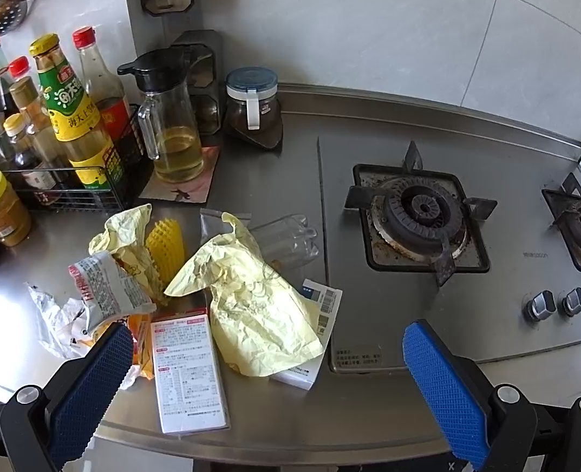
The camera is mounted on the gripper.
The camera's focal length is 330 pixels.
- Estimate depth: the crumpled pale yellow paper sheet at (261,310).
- From the lens, the crumpled pale yellow paper sheet at (261,310) is about 307 millimeters away.
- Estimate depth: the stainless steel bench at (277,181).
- From the lens, the stainless steel bench at (277,181) is about 503 millimeters away.
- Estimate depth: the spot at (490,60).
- From the lens, the spot at (490,60) is about 512 millimeters away.
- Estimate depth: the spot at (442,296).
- From the lens, the spot at (442,296) is about 392 millimeters away.
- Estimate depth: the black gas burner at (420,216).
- From the lens, the black gas burner at (420,216) is about 441 millimeters away.
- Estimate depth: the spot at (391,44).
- From the lens, the spot at (391,44) is about 514 millimeters away.
